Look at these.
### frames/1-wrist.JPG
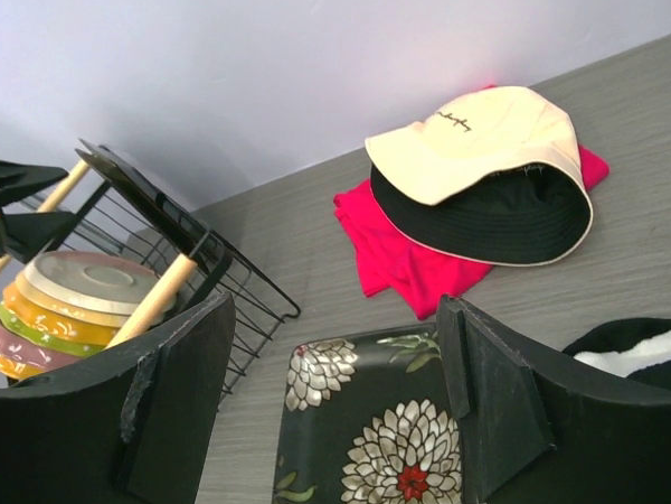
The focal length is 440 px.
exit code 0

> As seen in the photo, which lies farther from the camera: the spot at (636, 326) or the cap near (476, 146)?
cap near (476, 146)
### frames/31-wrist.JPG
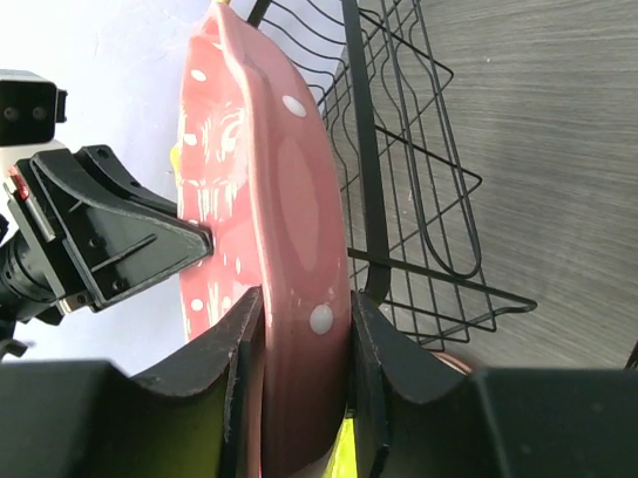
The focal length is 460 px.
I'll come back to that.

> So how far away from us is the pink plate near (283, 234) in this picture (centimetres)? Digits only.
10.2
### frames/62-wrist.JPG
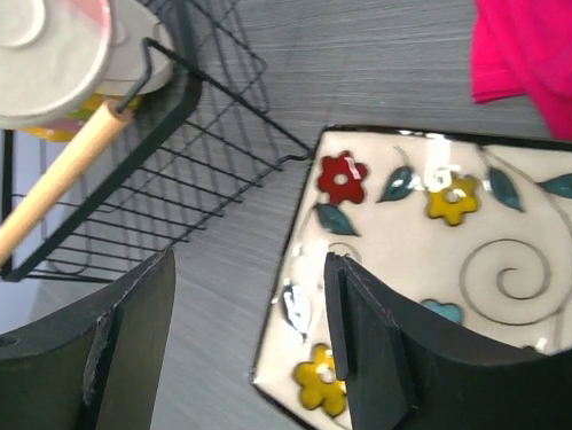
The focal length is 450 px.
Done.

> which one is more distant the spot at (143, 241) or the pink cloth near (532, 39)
spot at (143, 241)
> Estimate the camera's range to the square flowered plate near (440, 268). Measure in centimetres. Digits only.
27.6
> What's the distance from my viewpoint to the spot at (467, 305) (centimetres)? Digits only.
26.3
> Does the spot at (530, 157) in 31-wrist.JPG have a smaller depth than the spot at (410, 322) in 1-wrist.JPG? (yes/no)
yes
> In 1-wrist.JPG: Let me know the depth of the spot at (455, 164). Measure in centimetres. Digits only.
48.3
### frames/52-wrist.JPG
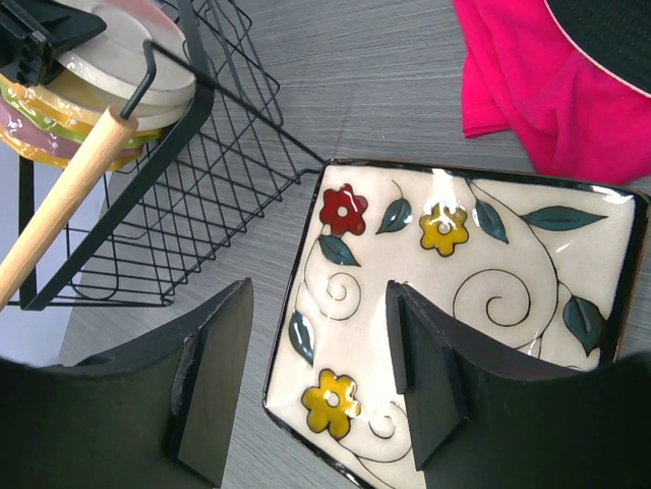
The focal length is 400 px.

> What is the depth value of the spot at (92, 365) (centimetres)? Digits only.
6.9
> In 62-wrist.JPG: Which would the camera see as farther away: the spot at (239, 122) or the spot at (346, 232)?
spot at (239, 122)
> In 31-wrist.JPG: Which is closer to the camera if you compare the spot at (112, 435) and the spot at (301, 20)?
spot at (112, 435)
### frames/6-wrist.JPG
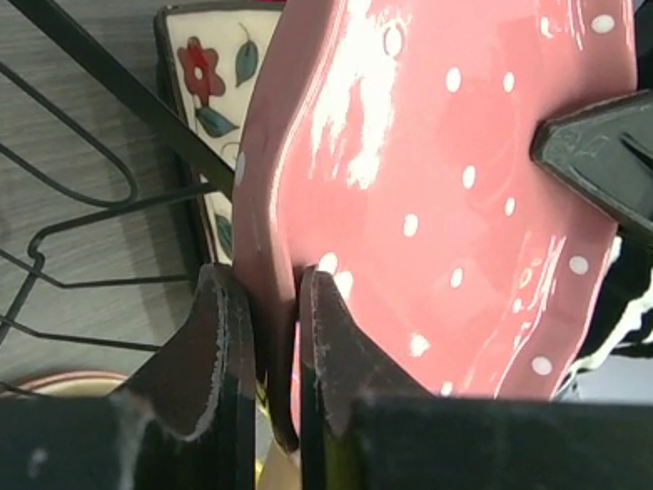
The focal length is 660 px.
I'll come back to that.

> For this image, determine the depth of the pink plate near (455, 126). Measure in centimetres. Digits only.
18.9
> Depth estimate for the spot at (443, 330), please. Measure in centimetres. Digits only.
20.9
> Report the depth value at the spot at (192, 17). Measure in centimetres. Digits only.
36.9
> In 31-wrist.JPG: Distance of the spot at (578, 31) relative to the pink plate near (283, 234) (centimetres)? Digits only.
35.7
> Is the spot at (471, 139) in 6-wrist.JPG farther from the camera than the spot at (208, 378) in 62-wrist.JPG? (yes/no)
no
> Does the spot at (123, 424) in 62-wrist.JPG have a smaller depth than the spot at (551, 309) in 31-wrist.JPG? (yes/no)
yes
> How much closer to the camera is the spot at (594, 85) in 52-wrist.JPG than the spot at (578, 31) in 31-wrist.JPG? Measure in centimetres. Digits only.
11.9
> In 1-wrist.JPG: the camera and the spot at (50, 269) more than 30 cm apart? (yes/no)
yes
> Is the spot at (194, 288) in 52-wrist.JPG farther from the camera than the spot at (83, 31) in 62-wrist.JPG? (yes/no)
yes
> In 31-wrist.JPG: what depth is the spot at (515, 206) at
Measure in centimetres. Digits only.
36.6
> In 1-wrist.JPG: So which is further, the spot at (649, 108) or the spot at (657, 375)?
spot at (649, 108)
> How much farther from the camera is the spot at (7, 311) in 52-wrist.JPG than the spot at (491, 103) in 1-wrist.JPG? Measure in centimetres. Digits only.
15.8
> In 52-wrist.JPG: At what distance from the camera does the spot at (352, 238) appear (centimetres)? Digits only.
29.6
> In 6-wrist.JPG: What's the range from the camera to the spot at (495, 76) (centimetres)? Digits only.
19.8
